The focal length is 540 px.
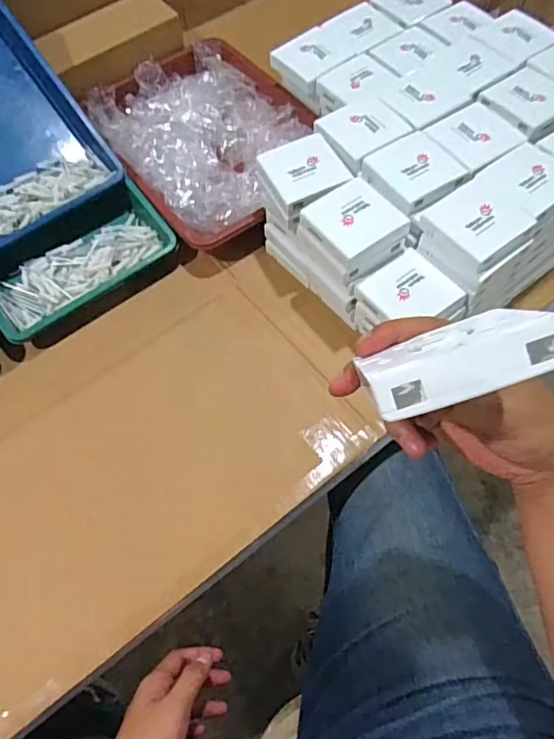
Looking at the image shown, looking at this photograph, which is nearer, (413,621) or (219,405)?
(413,621)

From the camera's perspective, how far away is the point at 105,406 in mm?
628

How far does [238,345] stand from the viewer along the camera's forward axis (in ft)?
2.15

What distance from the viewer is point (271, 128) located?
0.78 m

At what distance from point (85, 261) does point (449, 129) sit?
0.47 metres

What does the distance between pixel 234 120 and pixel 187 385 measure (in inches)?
16.39

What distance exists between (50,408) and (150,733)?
0.35 meters

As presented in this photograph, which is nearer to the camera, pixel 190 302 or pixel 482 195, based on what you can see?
pixel 482 195

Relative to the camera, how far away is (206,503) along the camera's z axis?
0.57m

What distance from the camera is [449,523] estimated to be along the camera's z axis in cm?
55.5

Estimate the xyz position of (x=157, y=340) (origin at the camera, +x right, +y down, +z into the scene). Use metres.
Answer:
(-0.147, -0.036, 0.667)

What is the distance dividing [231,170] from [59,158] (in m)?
0.23

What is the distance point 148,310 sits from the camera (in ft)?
2.26

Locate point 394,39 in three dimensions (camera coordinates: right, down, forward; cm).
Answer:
(16.1, -45.1, 73.9)

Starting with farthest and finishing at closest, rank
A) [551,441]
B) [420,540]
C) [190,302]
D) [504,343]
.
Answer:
[190,302], [420,540], [551,441], [504,343]

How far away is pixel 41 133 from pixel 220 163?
0.791ft

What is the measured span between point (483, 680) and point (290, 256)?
19.13 inches

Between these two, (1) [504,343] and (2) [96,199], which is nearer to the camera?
(1) [504,343]

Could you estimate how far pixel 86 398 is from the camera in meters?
0.63

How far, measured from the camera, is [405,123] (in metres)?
0.64

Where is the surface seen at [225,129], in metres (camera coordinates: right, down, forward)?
(-0.075, -0.349, 0.788)

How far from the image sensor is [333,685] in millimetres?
470

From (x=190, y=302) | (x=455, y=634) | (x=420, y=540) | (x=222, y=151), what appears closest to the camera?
(x=455, y=634)
